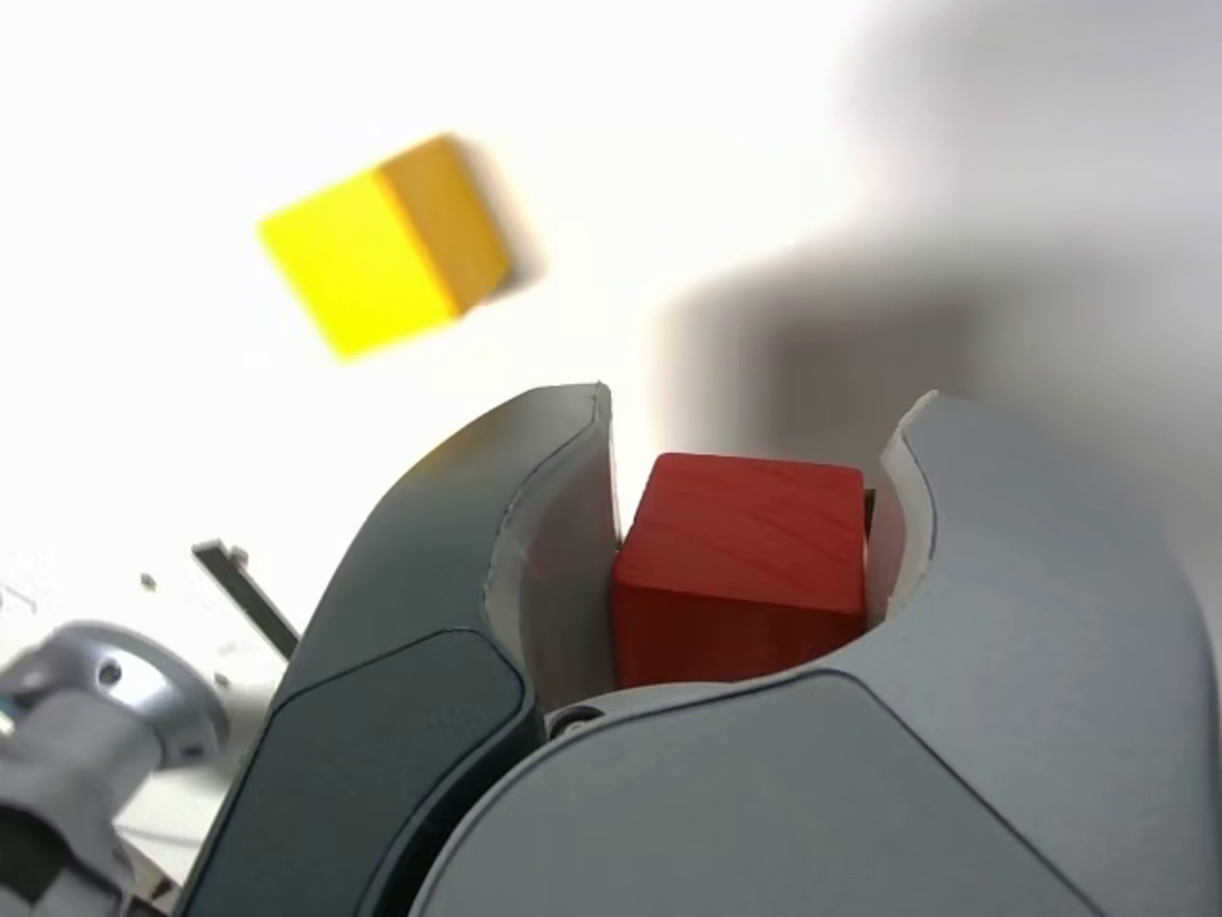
Input: Does the solid red cube seen at column 711, row 602 appear to the left or to the right of the yellow cube seen at column 396, row 249 in the frame?
Output: Right.
Input: To get the yellow cube seen at column 396, row 249 over to the solid red cube seen at column 711, row 602, would it have to move closer to the camera or farther from the camera?
Output: Closer.
Input: Is the yellow cube seen at column 396, row 249 located up or down from the solid red cube seen at column 711, row 602, as seen in the picture?
Output: Up.
Input: Is the yellow cube seen at column 396, row 249 too wide to go between the gripper's fingers at their full opening of 2 cm?
Output: Yes.
